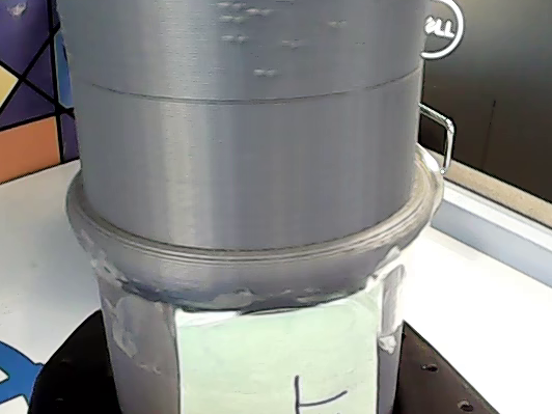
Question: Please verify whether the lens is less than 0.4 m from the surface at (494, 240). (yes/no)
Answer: yes

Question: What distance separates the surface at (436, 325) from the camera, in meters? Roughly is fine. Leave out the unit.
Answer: 0.21

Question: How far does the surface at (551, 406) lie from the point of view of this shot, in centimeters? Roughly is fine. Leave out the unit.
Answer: 18

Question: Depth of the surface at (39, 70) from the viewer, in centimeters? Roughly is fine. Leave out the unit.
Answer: 26

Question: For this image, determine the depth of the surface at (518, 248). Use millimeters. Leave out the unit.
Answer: 228

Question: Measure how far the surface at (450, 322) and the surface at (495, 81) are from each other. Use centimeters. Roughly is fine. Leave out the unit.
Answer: 33

